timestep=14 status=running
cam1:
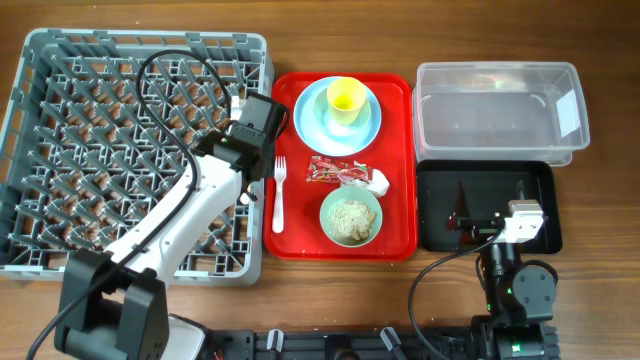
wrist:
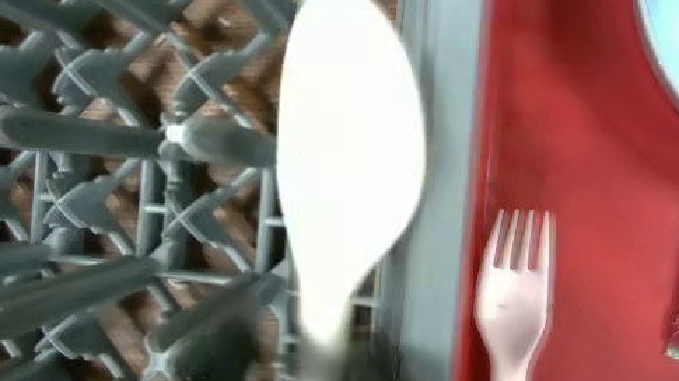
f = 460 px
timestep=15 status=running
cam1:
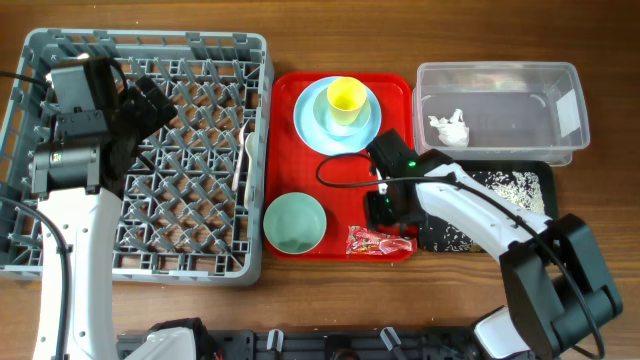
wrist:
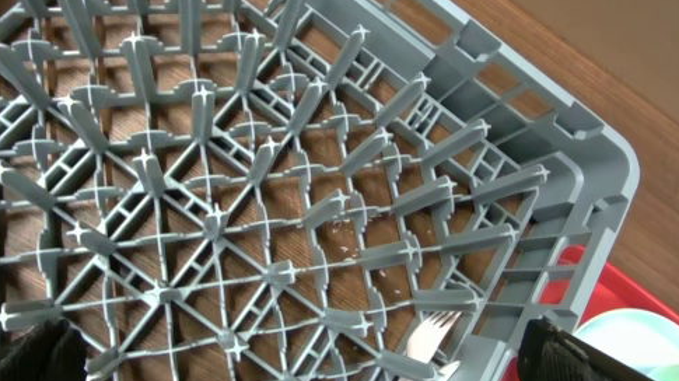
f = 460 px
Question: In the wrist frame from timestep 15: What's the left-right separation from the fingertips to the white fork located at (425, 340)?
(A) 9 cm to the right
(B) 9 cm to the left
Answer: (A)

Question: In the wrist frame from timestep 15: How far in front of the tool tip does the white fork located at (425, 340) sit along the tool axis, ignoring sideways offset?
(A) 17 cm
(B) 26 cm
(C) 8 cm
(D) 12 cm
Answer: (A)

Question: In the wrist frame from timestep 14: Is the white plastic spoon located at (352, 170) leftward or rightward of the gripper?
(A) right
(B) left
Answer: (A)

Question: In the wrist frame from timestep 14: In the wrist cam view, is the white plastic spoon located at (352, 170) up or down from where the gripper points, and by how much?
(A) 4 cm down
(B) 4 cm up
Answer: (B)

